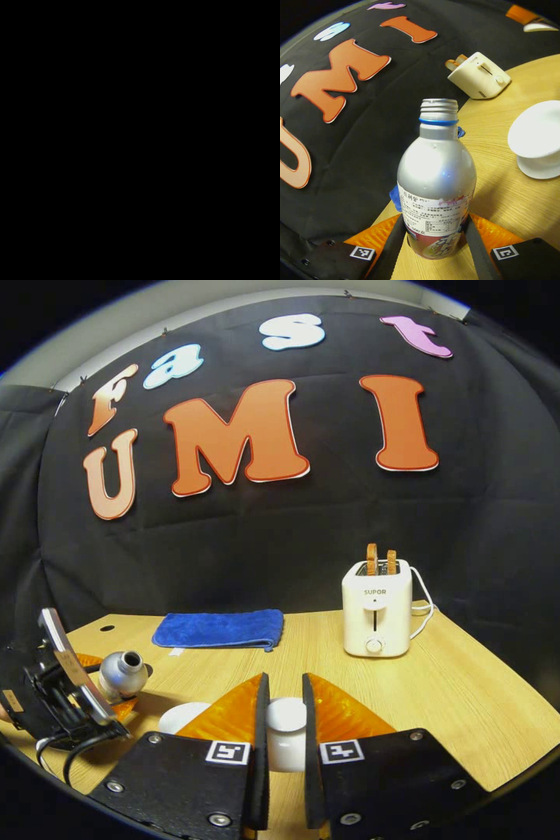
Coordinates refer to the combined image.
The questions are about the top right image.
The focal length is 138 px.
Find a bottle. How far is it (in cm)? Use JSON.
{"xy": [437, 181], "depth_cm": 7.6}
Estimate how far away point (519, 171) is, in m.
0.153
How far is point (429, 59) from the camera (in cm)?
40.6
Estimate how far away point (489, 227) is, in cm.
10.0
